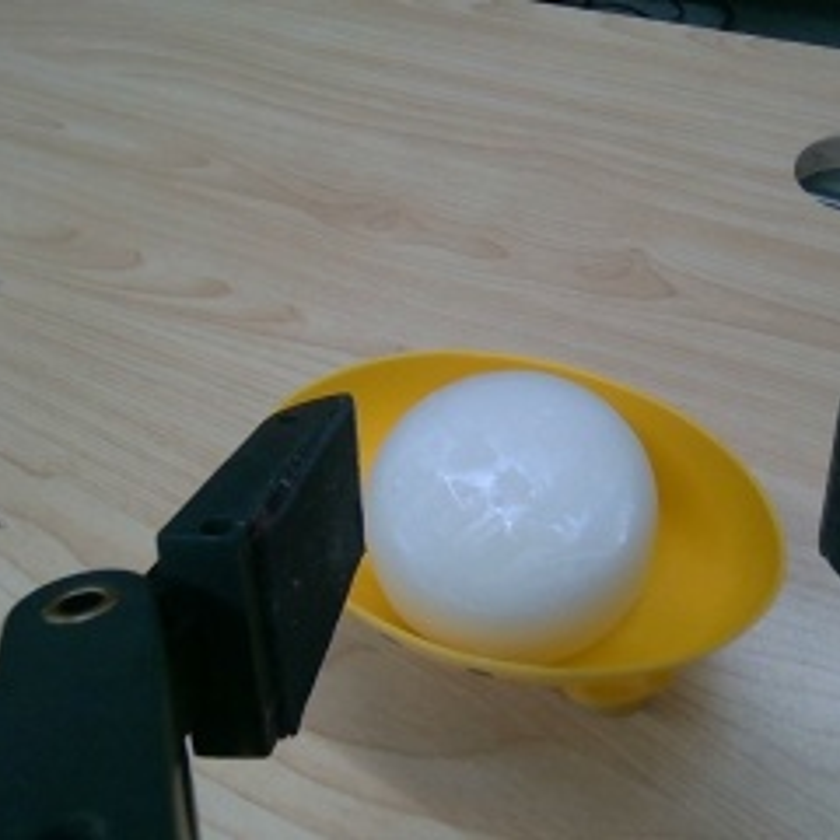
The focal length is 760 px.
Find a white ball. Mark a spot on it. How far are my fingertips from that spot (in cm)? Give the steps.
Where the fingertips would meet: pixel (591, 464), depth ≈ 11.2 cm
White ball: pixel (509, 505), depth ≈ 16.1 cm
Forward = object depth - fingertip depth = 16.1 - 11.2 = 4.9 cm
Right of the fingertips ≈ -1.3 cm
Down from the fingertips ≈ 1.2 cm
Straight-line distance = √(forward² + right² + down²) = √(4.9² + (-1.3)² + 1.2²) = 5.2 cm
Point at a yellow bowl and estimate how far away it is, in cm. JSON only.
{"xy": [715, 579], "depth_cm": 17.3}
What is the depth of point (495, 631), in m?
0.155
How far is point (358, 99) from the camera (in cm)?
37.4
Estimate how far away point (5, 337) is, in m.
0.302
